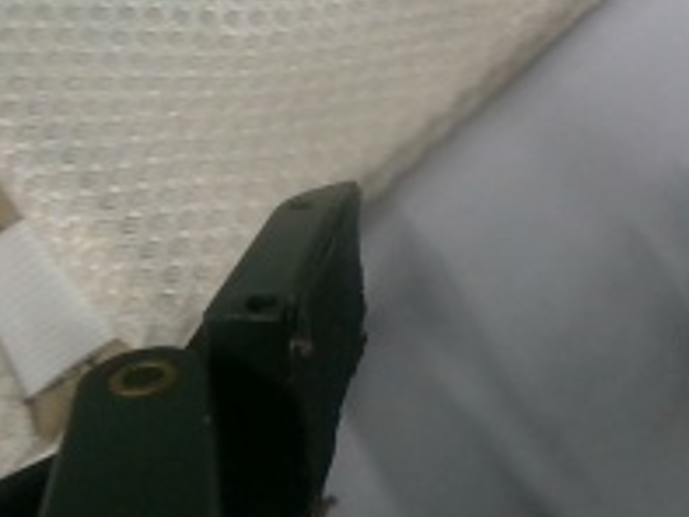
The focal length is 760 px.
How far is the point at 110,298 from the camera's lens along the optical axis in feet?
0.416

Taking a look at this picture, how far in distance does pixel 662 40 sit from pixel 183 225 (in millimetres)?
91

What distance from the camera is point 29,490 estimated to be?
0.232ft

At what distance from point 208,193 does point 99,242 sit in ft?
0.062

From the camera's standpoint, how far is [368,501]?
0.117 meters

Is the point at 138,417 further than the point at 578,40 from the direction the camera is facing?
No

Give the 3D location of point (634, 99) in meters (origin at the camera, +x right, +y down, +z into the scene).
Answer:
(0.052, -0.028, 0.129)

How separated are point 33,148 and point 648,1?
0.113 meters

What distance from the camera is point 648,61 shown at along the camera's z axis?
130 millimetres

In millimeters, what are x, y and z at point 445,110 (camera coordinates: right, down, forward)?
(18, -26, 131)

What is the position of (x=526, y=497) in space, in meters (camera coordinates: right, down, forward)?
(0.027, 0.036, 0.113)

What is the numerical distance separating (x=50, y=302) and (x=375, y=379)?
0.054 m

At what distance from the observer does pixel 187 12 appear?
0.457ft

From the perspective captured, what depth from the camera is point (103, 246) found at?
13.1 centimetres

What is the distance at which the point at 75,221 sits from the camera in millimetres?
132

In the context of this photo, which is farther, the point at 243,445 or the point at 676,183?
the point at 676,183

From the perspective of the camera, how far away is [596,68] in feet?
0.430

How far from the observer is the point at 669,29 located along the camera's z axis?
13.1 centimetres

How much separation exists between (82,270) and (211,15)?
5.0 centimetres

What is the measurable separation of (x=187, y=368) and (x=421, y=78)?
0.260 feet

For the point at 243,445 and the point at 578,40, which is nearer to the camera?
the point at 243,445

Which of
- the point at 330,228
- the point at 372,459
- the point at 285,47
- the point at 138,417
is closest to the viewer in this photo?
the point at 138,417

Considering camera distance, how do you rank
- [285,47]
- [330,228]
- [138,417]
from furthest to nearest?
[285,47] → [330,228] → [138,417]
